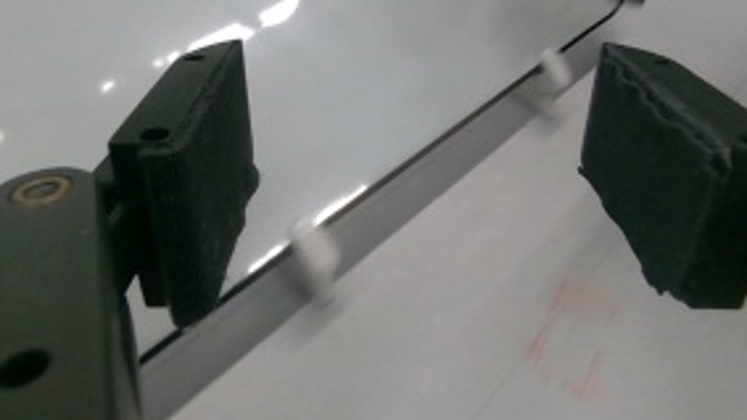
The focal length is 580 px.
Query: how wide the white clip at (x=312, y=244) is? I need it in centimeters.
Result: About 1.5 centimetres, judging by the image.
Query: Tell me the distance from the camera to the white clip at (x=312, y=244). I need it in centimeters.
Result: The depth is 21.0 centimetres.
